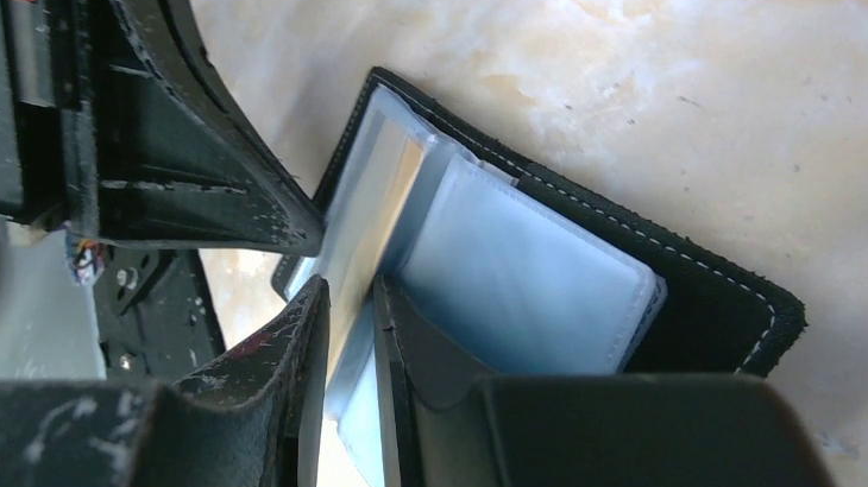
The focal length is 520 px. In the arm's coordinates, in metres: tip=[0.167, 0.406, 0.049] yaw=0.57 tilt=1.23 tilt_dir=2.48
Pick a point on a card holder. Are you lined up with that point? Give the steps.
Card holder: pixel (728, 323)
Spot straight below the gripper: (422, 291)
Offset right in the picture ≈ 0.087 m
Offset up in the picture ≈ -0.012 m
Picture right, in the arm's axes = (cos(yaw), sin(yaw)) = (cos(0.57), sin(0.57)) = (0.842, 0.540)
Picture up, in the arm's axes = (-sin(yaw), cos(yaw)) = (-0.540, 0.842)
Move = offset right × picture right + offset up × picture up = 0.087 × (0.842, 0.540) + (-0.012) × (-0.540, 0.842) = (0.080, 0.037) m
New position = tip + move = (0.167, 0.406) + (0.080, 0.037) = (0.247, 0.443) m
Distance to move = √(0.080² + 0.037²) = 0.088 m
Lined up (within 0.02 m)? 0.088 ≥ 0.02, so no
